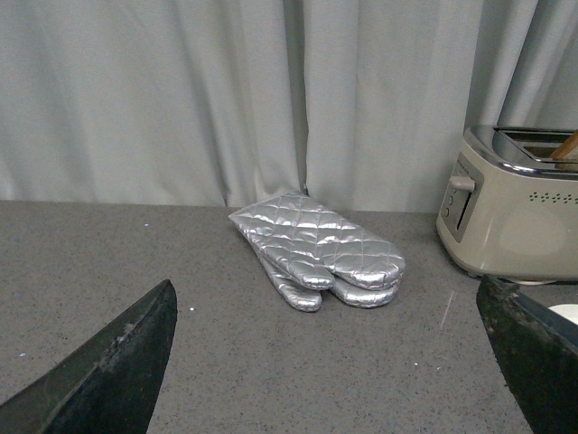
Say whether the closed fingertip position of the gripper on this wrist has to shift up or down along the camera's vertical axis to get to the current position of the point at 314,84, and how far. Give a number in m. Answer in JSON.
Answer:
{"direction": "up", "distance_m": 0.224}

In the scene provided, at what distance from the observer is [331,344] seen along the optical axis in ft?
1.398

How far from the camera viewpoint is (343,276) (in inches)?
18.91

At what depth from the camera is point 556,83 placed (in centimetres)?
57.9

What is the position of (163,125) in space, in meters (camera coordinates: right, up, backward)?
(-0.210, 0.162, -0.601)

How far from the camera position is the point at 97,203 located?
2.257 feet

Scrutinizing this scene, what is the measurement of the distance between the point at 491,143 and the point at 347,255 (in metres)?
0.252

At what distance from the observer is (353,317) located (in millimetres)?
465

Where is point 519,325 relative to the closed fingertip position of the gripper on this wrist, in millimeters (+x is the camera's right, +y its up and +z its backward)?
(42, -5, 20)

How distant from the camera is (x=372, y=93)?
569 mm

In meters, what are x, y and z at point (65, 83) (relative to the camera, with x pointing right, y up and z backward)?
(-0.354, 0.220, -0.566)

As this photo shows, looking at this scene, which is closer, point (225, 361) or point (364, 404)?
point (364, 404)

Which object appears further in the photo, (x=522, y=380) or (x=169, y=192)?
(x=169, y=192)

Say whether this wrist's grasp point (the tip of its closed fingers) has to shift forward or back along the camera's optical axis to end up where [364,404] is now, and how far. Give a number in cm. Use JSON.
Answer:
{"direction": "forward", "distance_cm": 26.1}

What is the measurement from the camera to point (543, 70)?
0.546 m

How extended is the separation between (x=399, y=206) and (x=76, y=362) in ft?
2.183

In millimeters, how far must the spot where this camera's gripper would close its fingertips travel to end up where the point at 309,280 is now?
354

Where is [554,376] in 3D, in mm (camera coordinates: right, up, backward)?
(54, -31, -73)

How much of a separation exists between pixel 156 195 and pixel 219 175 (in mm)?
128

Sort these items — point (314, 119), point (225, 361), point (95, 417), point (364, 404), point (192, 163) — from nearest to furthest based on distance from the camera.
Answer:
point (95, 417), point (364, 404), point (225, 361), point (314, 119), point (192, 163)

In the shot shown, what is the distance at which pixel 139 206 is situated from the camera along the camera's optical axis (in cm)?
68.6

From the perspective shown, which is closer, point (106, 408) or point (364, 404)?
point (106, 408)

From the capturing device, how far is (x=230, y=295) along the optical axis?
49.3 cm

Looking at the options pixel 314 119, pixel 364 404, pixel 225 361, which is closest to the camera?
pixel 364 404

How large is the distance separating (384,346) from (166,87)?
19.31 inches

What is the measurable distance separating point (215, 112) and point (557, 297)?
1.916ft

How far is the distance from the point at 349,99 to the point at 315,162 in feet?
0.380
